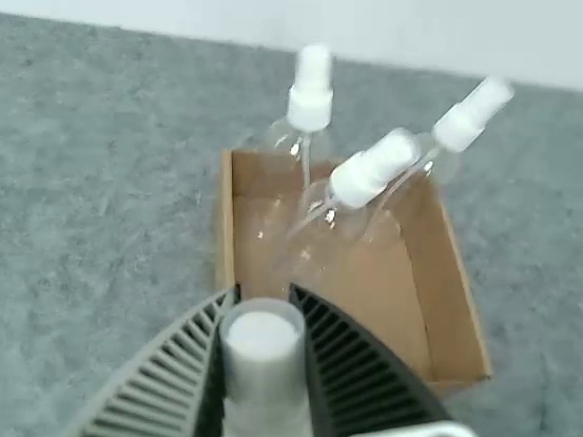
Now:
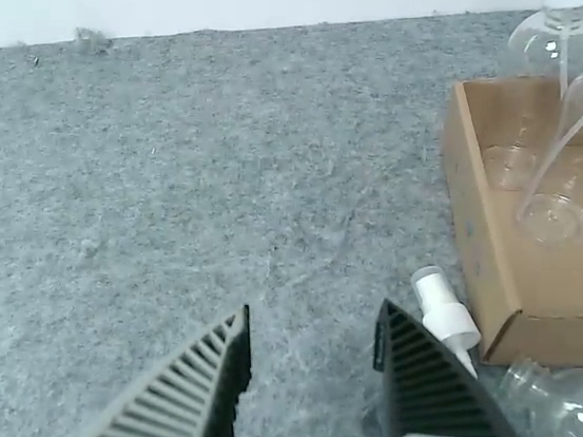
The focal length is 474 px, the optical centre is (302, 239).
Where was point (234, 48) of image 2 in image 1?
[8, 39]
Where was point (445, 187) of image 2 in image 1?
[213, 236]
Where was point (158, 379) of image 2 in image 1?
on the gripper
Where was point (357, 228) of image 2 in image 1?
[125, 275]
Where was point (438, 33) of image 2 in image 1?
[228, 64]
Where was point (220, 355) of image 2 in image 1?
on the gripper
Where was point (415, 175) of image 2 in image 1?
[188, 221]
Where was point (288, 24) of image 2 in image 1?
[75, 21]
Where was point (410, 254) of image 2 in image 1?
[172, 303]
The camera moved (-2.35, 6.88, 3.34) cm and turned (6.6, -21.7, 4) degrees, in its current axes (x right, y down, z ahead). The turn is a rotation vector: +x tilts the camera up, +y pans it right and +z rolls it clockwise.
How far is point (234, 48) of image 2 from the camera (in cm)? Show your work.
In image 1: (8, 39)
Lens distortion: small
Corrected for the turn = (8, 39) rotated by (-6.6, 21.7, -4) degrees = (214, 135)
Disparity in y = 135 - 48 = 87 px
Pixels from centre = 135 - 239 = -104 px
Depth = (focal length * move down - pixels from centre * move ahead) / disparity = (474 * 6.88 - (-104) * 3.34) / 87 = (3261.12 - (-347.36)) / 87 = 3608.48 / 87 = 41.5 cm
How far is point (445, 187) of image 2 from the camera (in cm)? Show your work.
In image 1: (213, 236)
Lens distortion: small
Corrected for the turn = (213, 236) rotated by (-6.6, 21.7, -4) degrees = (397, 291)
Disparity in y = 291 - 187 = 104 px
Pixels from centre = 291 - 239 = 52 px
Depth = (focal length * move down - pixels from centre * move ahead) / disparity = (474 * 6.88 - 52 * 3.34) / 104 = (3261.12 - 173.68) / 104 = 3087.44 / 104 = 29.7 cm
